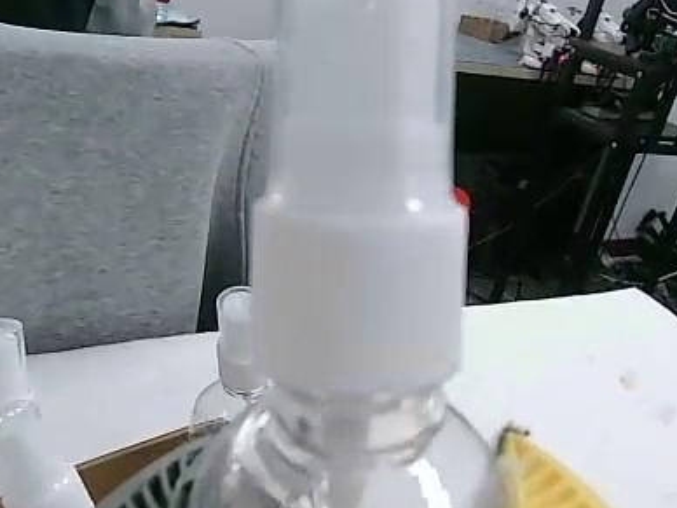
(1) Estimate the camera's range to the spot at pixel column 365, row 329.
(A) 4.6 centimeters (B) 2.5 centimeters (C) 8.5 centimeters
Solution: C
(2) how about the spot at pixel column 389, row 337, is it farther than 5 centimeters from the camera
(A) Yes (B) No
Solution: A
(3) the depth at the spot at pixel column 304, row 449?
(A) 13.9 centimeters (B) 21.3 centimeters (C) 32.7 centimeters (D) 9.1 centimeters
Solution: D
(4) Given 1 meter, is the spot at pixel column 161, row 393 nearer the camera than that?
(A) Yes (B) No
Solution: A
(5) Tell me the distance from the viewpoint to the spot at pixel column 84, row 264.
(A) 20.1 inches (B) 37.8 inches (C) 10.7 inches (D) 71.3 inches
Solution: A
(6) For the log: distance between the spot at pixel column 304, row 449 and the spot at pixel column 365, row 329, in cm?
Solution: 1.8 centimeters
